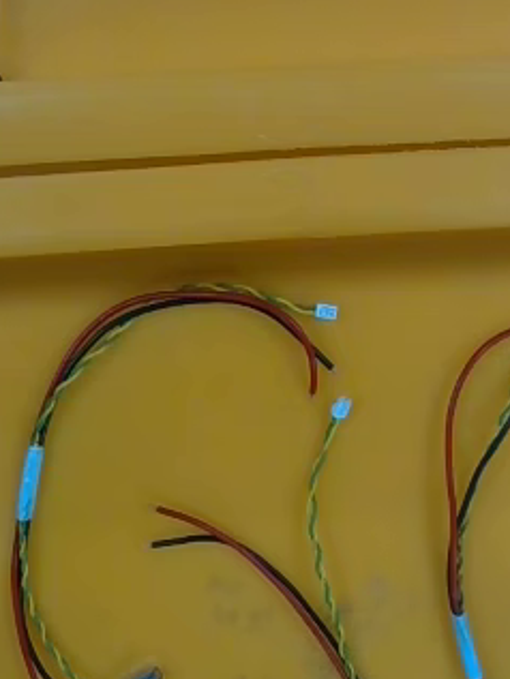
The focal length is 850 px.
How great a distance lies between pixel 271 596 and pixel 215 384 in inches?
2.67

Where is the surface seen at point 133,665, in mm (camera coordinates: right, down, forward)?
(-38, 102, 253)

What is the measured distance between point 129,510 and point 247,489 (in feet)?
0.12

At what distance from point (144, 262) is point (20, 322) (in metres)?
0.04

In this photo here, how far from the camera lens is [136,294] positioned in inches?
9.32

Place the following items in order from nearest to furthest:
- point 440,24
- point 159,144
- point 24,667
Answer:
point 159,144
point 440,24
point 24,667

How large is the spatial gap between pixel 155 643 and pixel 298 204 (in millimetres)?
150

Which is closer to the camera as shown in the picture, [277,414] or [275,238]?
[275,238]

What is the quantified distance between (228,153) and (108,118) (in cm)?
2.4

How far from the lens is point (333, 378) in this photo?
240mm

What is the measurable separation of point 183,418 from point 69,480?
0.04 meters

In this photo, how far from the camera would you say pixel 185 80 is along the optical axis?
17.0 centimetres

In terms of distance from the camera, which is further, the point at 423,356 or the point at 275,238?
the point at 423,356

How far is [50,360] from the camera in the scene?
0.24m

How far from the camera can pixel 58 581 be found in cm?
24.9

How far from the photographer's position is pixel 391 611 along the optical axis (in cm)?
25.1

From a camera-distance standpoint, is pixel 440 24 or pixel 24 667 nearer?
pixel 440 24

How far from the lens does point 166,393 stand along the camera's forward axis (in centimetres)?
24.1

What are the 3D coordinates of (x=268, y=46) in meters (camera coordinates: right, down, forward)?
(0.003, -0.073, 0.227)

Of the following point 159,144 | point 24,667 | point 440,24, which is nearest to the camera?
point 159,144

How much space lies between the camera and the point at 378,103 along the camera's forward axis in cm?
16.9

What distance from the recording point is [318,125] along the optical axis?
0.17 meters

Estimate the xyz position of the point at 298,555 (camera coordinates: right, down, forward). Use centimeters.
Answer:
(1.3, 6.5, 24.8)
